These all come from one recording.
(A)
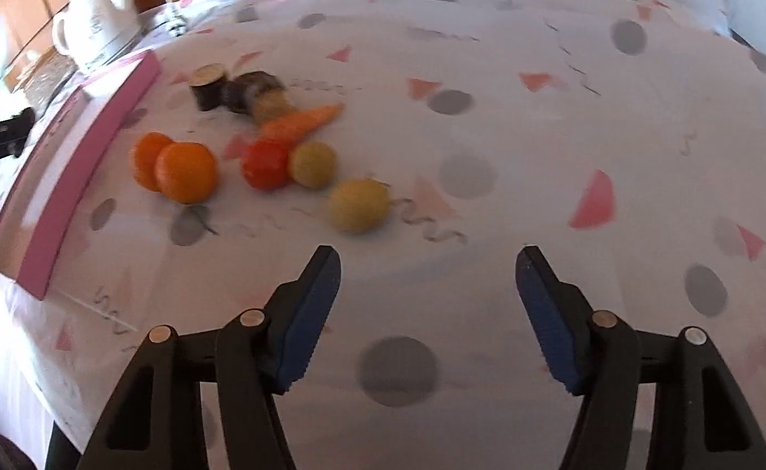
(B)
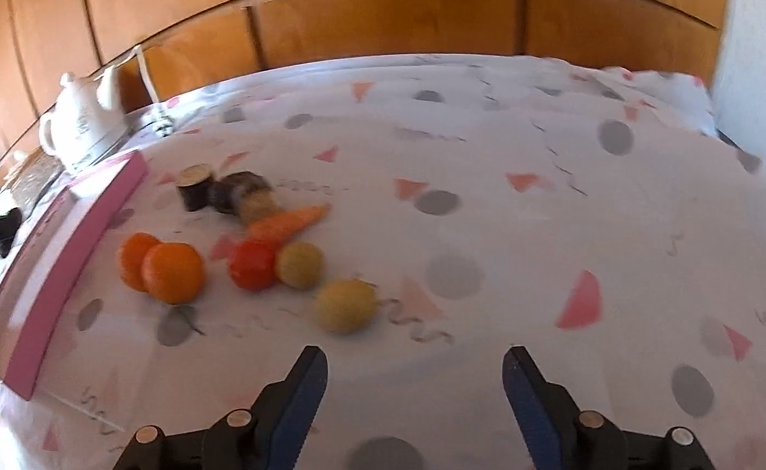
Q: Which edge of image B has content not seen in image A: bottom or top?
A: Top
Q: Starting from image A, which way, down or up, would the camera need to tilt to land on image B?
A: Up
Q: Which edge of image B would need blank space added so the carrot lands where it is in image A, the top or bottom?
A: Bottom
